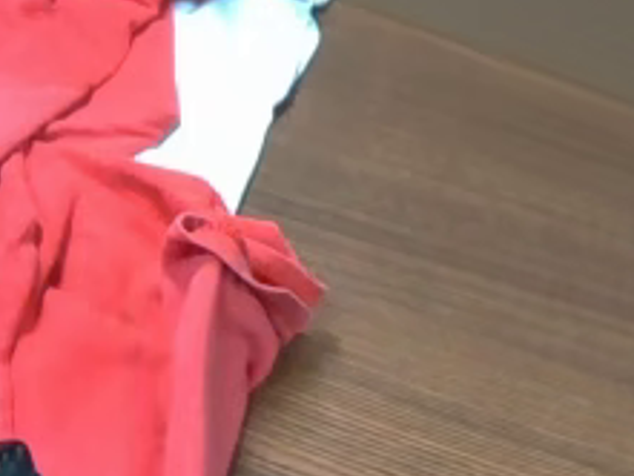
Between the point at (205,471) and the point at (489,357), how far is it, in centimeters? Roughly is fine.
Approximately 14cm.

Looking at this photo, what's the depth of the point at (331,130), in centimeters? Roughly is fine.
Approximately 48cm.

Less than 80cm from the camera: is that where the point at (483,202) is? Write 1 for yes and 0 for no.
1

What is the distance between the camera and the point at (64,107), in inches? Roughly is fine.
Approximately 16in.

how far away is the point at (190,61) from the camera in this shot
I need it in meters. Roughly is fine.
Approximately 0.48m.

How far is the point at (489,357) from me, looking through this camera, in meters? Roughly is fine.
Approximately 0.37m.

